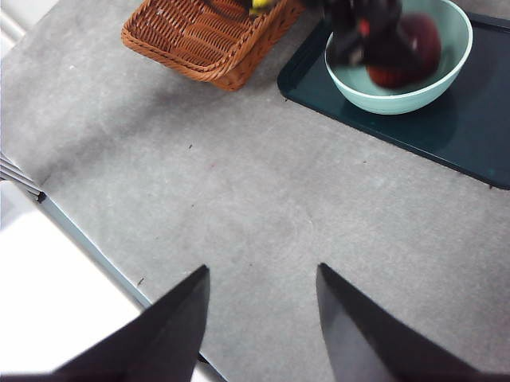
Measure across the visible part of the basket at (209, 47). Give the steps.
Physical span: about 17.8 cm
Opposite edges: (125, 45), (272, 45)
Span in pixels = 272 - 125 = 147 px
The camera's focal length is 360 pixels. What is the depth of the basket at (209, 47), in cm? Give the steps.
Depth = focal length * physical span / span in pixels = 360 * 17.8 / 147 = 43.6 cm
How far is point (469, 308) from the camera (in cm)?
26.3
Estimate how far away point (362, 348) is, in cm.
7.9
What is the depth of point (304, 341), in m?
0.29
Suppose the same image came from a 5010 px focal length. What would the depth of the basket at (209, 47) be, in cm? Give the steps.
Depth = focal length * physical span / span in pixels = 5010 * 17.8 / 147 = 606.7 cm
